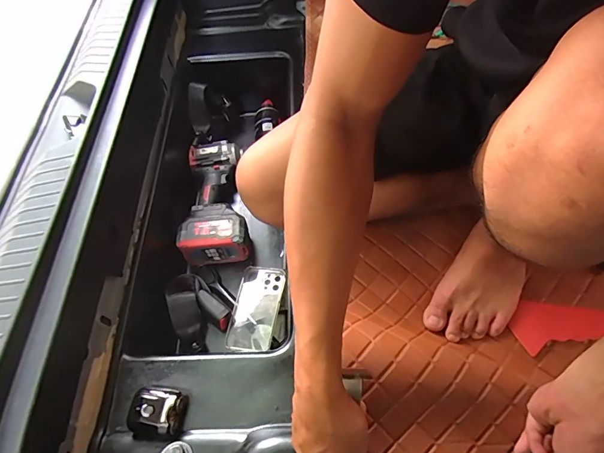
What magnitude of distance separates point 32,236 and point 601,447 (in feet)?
2.060

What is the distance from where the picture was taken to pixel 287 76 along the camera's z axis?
898 millimetres

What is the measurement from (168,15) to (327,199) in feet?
2.309

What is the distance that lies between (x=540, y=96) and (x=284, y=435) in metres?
0.454

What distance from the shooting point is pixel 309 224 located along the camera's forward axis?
0.349m

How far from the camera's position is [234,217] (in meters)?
0.742

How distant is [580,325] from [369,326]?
0.278m

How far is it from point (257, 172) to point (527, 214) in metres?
0.372

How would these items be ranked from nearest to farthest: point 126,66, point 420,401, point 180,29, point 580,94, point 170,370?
point 580,94 < point 420,401 < point 170,370 < point 126,66 < point 180,29

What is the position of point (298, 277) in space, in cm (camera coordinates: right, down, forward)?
(-0.4, 4.7, 36.4)

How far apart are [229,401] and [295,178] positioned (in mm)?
326

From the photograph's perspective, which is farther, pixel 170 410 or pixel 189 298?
pixel 189 298

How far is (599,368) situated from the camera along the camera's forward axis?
35.3cm

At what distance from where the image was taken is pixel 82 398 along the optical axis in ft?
1.607

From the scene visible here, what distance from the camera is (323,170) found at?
34.3cm

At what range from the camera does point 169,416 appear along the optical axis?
48.5 cm

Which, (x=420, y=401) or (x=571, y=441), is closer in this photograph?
(x=571, y=441)

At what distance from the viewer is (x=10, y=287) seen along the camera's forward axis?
43.2cm

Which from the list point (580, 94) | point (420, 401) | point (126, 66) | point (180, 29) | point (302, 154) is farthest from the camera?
point (180, 29)

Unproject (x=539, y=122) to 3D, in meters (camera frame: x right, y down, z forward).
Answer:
(0.118, -0.052, 0.193)

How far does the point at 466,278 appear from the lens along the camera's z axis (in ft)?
1.769

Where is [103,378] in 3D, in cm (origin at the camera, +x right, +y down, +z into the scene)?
(-26.5, 20.3, 52.2)
